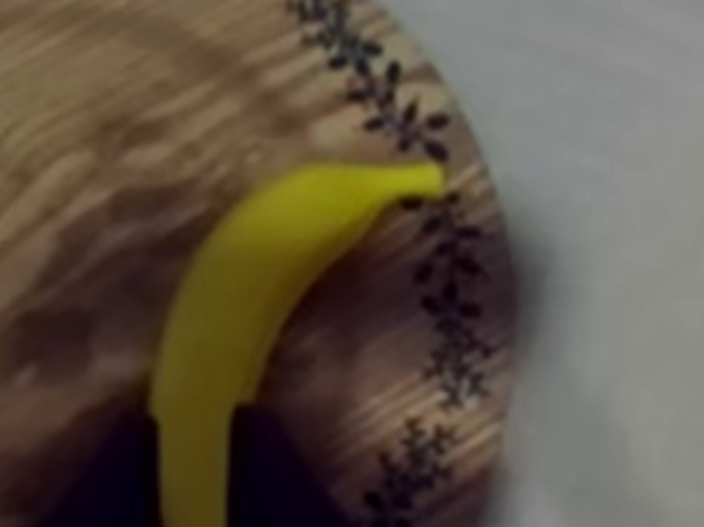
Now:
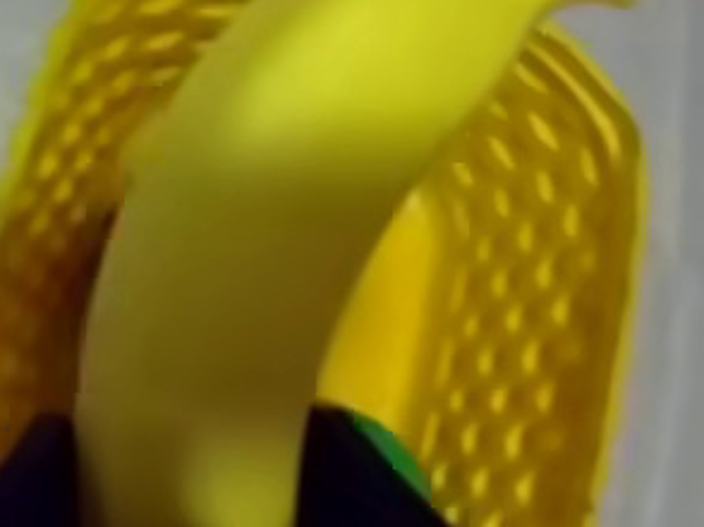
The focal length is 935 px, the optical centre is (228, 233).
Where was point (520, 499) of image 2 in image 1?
out of view
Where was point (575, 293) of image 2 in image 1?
out of view
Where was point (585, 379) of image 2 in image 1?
out of view
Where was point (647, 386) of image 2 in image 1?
out of view
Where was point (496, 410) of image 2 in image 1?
out of view
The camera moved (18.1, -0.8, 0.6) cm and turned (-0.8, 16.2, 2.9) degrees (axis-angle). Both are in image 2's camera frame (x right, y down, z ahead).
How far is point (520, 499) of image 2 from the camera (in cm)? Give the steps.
Same point in image 1: out of view, so can't triangulate
Estimated depth ≈ 26.2 cm
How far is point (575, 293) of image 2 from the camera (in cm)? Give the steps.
Same point in image 1: out of view, so can't triangulate
Estimated depth ≈ 27.6 cm
